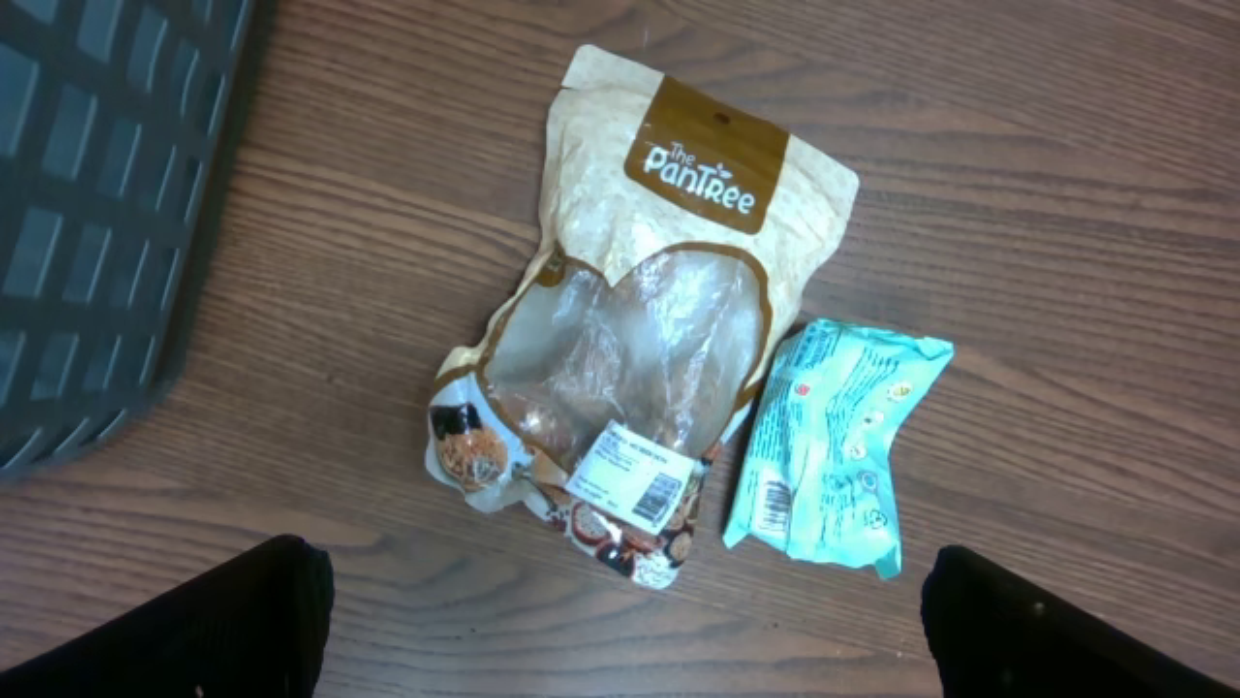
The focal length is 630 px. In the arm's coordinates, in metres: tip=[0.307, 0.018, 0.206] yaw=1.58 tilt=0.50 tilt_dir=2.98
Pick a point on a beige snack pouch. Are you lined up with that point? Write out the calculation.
Beige snack pouch: at (588, 408)
Where the gripper would land: (580, 442)
Offset right in the picture ≈ 0.003 m
Offset up in the picture ≈ 0.015 m
Picture right, in the arm's axes = (cos(yaw), sin(yaw)) = (cos(1.58), sin(1.58)) = (-0.009, 1.000)
Picture up, in the arm's axes = (-sin(yaw), cos(yaw)) = (-1.000, -0.009)
Move = offset right * picture right + offset up * picture up = 0.003 * (-0.009, 1.000) + 0.015 * (-1.000, -0.009) = (-0.015, 0.003) m
Target = tip + move = (0.307, 0.018) + (-0.015, 0.003) = (0.292, 0.021) m
Distance to move = sqrt((-0.015)^2 + 0.003^2) = 0.015 m
Lined up (within 0.02 m)? 0.015 < 0.02, so yes
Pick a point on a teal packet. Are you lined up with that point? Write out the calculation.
Teal packet: at (855, 375)
Where the gripper would land: (580, 442)
Offset right in the picture ≈ 0.124 m
Offset up in the picture ≈ 0.031 m
Picture right, in the arm's axes = (cos(yaw), sin(yaw)) = (cos(1.58), sin(1.58)) = (-0.009, 1.000)
Picture up, in the arm's axes = (-sin(yaw), cos(yaw)) = (-1.000, -0.009)
Move = offset right * picture right + offset up * picture up = 0.124 * (-0.009, 1.000) + 0.031 * (-1.000, -0.009) = (-0.032, 0.124) m
Target = tip + move = (0.307, 0.018) + (-0.032, 0.124) = (0.275, 0.142) m
Distance to move = sqrt((-0.032)^2 + 0.124^2) = 0.128 m
Lined up (within 0.02 m)? 0.128 >= 0.02, so no
